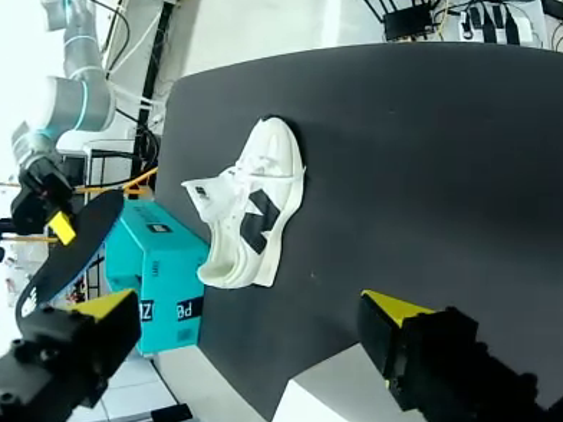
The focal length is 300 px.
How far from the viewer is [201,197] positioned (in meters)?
0.39

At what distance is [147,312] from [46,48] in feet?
10.42

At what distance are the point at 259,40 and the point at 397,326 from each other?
78.33 inches

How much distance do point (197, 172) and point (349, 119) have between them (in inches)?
17.02

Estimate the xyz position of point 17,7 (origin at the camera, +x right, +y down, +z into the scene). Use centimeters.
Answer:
(-266.3, -205.8, 163.9)

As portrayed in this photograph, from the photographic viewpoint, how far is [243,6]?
1.84 meters

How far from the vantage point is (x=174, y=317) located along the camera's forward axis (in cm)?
64.6

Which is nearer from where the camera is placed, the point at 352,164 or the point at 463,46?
the point at 463,46

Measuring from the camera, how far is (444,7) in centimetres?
78.3

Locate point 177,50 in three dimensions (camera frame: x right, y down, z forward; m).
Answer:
(-1.039, -1.634, 2.643)

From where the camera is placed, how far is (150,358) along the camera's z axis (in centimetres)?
305.2

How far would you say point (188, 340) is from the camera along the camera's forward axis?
0.69 meters

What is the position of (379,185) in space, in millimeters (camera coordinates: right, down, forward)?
(126, -30, 372)

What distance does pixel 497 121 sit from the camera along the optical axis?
25.7 centimetres

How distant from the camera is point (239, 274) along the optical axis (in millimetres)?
461

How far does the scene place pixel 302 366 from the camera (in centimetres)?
46.4

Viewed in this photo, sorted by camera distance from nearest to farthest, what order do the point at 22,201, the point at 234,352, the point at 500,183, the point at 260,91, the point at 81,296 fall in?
1. the point at 500,183
2. the point at 22,201
3. the point at 260,91
4. the point at 234,352
5. the point at 81,296

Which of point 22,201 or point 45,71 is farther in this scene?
point 45,71

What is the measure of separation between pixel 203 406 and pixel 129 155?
2679 millimetres

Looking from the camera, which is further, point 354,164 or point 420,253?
point 354,164

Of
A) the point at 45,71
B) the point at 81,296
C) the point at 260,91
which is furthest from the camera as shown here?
the point at 81,296

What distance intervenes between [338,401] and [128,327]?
252 mm

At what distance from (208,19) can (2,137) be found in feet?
7.92
